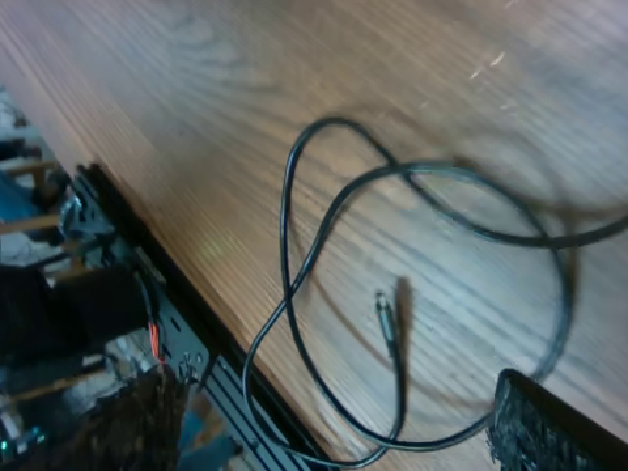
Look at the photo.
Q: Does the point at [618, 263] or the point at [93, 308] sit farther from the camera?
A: The point at [93, 308].
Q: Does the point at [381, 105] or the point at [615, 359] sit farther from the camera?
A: The point at [381, 105].
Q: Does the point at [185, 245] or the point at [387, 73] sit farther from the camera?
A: The point at [185, 245].
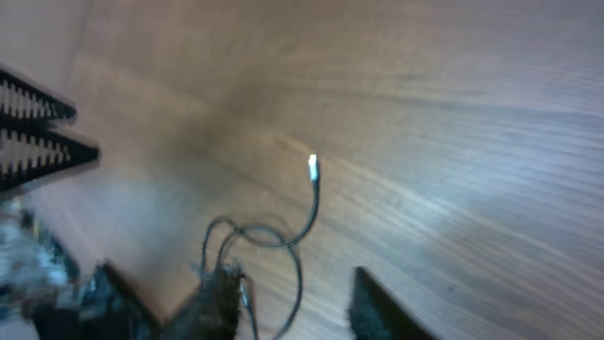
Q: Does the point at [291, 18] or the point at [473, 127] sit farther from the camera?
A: The point at [291, 18].
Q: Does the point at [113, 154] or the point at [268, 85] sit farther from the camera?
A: The point at [113, 154].
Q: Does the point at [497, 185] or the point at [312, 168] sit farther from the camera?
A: The point at [312, 168].
